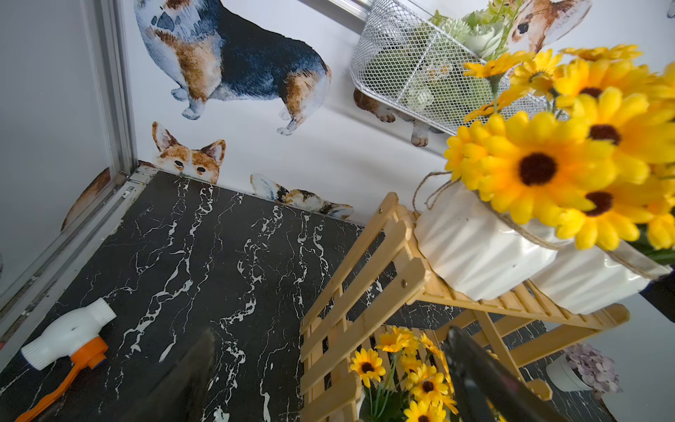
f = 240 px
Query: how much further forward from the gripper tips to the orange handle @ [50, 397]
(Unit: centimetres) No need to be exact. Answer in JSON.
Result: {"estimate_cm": 7}
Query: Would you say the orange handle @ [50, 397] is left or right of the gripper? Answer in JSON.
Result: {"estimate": "left"}
